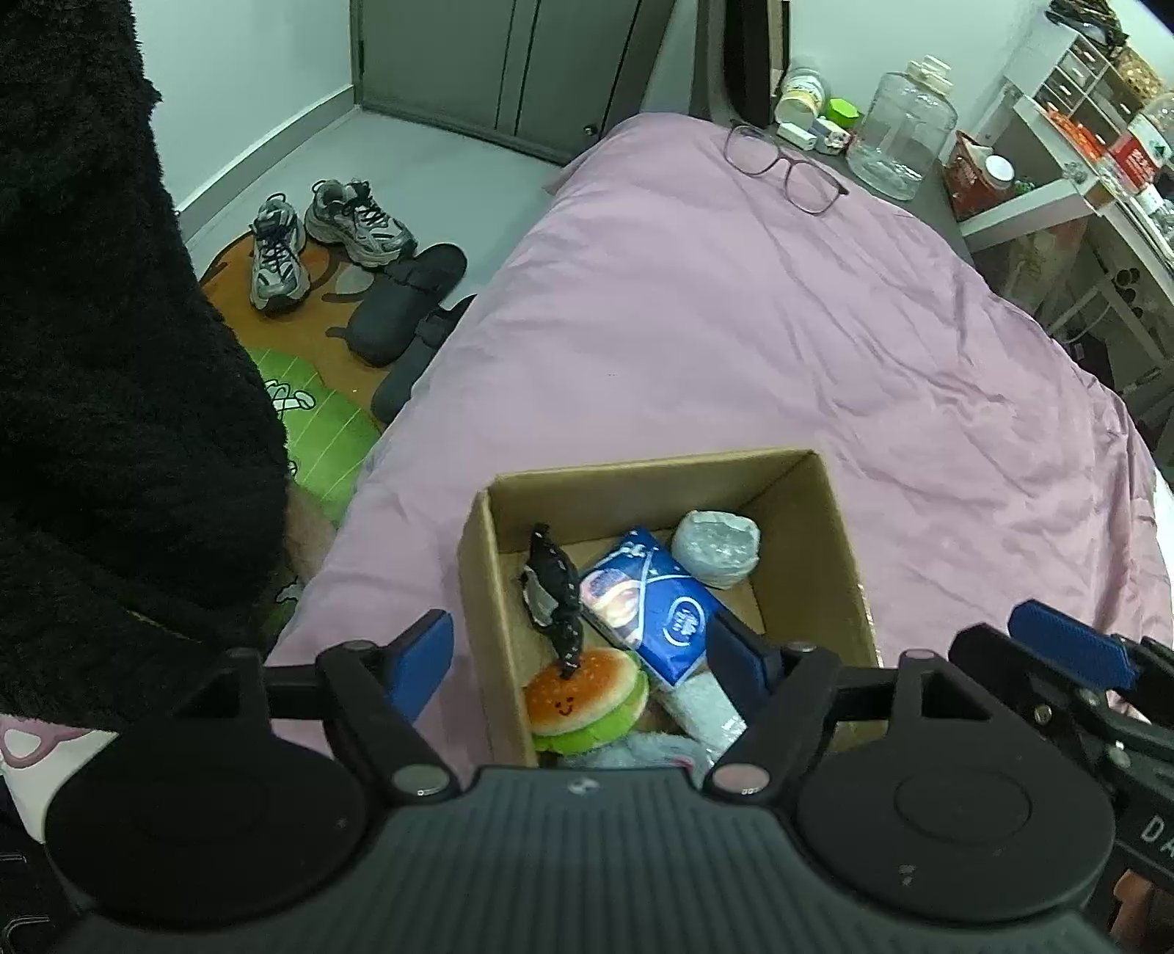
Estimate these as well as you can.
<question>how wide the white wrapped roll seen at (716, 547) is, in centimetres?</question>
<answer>4.5cm.</answer>
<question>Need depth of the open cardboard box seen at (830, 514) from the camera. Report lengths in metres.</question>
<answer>0.230m.</answer>
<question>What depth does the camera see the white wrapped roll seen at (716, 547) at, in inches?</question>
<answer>10.4in.</answer>
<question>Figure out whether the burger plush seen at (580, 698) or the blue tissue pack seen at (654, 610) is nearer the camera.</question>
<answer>The burger plush.</answer>
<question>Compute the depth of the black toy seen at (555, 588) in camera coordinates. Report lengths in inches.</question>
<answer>9.3in.</answer>
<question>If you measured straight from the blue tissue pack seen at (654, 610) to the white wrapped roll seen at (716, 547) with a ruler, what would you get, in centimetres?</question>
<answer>4.3cm.</answer>
